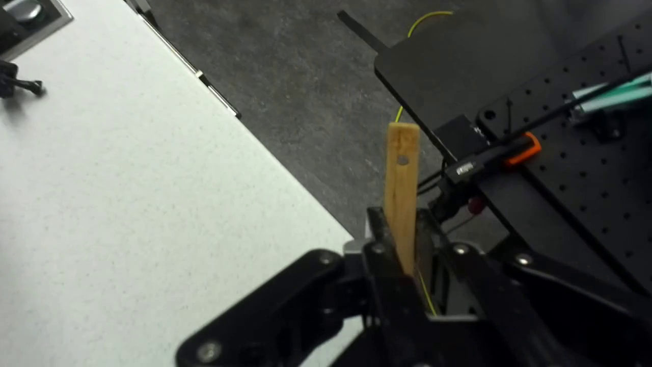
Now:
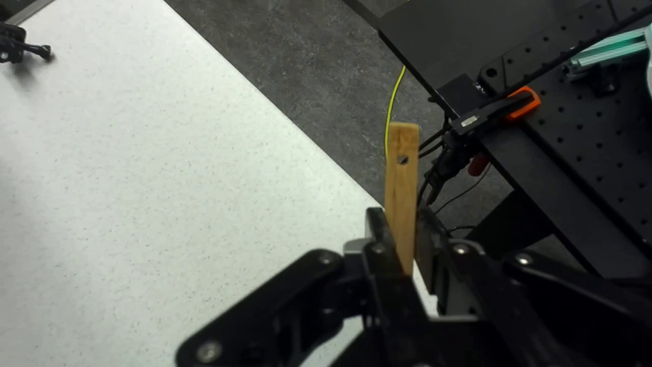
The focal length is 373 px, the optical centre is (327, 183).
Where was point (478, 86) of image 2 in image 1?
[476, 129]
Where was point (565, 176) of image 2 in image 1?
[568, 227]
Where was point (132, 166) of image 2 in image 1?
[114, 207]
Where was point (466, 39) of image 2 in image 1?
[464, 78]
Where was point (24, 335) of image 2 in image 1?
out of view
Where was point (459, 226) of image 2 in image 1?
hidden
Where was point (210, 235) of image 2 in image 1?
[190, 284]
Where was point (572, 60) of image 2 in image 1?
[576, 105]
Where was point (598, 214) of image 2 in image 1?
[605, 270]
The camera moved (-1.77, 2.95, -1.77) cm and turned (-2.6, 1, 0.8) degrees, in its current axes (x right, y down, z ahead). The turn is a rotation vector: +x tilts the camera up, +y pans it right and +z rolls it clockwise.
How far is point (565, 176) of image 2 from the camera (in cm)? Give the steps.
Match in image 1: (568, 227)
Lens distortion: small
With the camera's turn undone = (568, 227) rotated by (2.6, -1, -0.8) degrees = (558, 206)
Disparity in y = 206 − 176 = 30 px
Pixels from centre = 206 − 183 = 23 px
Depth = (focal length × move down − pixels from centre × move ahead) / disparity = (373 × 2.95 − 23 × (-1.77)) / 30 = (1100.35 − (-40.71)) / 30 = 1141.06 / 30 = 38.0 cm
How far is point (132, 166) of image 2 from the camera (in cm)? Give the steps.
Match in image 1: (114, 207)
Lens distortion: small
With the camera's turn undone = (114, 207) rotated by (2.6, -1, -0.8) degrees = (106, 193)
Disparity in y = 193 − 166 = 27 px
Pixels from centre = 193 − 183 = 10 px
Depth = (focal length × move down − pixels from centre × move ahead) / disparity = (373 × 2.95 − 10 × (-1.77)) / 27 = (1100.35 − (-17.7)) / 27 = 1118.05 / 27 = 41.4 cm
